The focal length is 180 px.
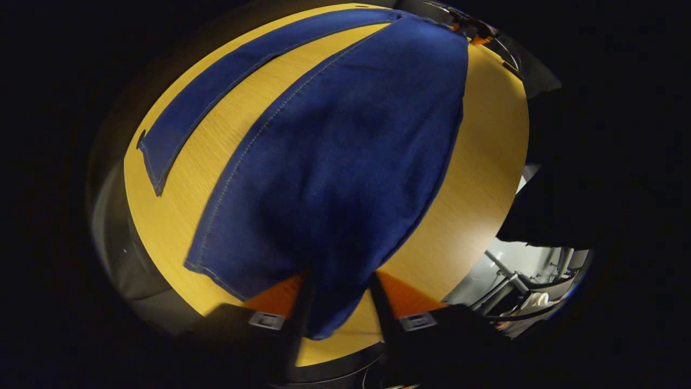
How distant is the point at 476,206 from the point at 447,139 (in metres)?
0.074

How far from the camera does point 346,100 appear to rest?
11.9 cm

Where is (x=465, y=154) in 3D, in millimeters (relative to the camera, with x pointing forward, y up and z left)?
(126, 45, -110)

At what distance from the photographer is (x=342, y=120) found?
118mm

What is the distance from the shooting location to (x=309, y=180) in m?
0.118

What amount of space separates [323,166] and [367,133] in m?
0.042

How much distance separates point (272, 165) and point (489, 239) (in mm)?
216

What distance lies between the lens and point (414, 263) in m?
0.125

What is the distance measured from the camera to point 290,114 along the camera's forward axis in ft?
0.392

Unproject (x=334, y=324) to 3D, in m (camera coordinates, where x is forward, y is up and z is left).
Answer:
(0.118, -0.132, 0.010)

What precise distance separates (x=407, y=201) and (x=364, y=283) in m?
0.077

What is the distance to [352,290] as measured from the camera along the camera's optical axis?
11.5 centimetres

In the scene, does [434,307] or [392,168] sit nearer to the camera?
[434,307]

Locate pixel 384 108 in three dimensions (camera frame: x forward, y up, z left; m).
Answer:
(0.117, 0.079, -0.031)

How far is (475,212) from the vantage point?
0.127 m

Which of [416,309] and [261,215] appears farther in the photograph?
[261,215]

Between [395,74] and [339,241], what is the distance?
175 mm

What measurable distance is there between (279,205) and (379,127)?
9.8 centimetres

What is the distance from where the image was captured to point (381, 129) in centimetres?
11.7

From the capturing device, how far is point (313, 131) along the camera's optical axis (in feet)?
0.387

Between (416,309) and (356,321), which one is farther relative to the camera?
(356,321)
